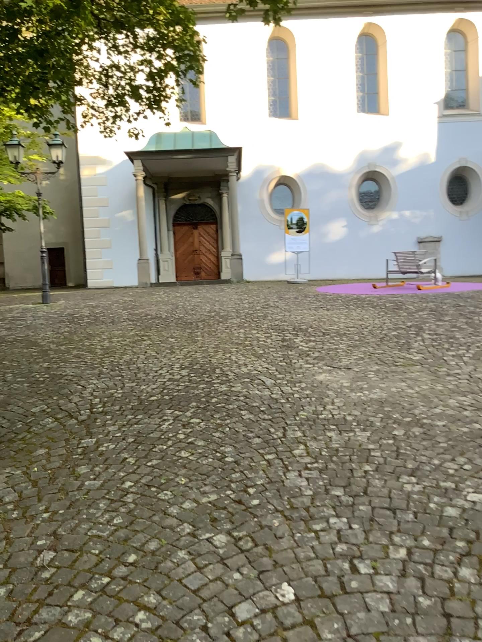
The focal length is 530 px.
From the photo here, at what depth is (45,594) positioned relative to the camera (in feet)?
6.35

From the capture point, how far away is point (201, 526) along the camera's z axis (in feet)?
7.65

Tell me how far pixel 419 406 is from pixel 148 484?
2.07 meters

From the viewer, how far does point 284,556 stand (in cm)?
206

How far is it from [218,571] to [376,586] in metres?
0.57

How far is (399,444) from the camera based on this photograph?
3154mm

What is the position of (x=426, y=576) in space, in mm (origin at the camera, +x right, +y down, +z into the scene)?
(665, 937, 1896)

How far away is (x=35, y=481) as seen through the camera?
298cm

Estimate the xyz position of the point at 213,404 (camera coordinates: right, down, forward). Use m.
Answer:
(-0.21, 0.71, 4.22)

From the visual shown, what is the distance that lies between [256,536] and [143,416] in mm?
1951

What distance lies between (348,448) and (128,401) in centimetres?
203

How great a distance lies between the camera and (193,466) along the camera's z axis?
300 cm

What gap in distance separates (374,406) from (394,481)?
4.24 feet

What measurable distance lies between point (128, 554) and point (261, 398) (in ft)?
7.44

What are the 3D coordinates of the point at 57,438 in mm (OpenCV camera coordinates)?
(-1248, 856, 3646)

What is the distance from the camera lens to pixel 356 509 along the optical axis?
7.91 feet

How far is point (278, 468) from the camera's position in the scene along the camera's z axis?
2904mm

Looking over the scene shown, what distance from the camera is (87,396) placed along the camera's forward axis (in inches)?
183
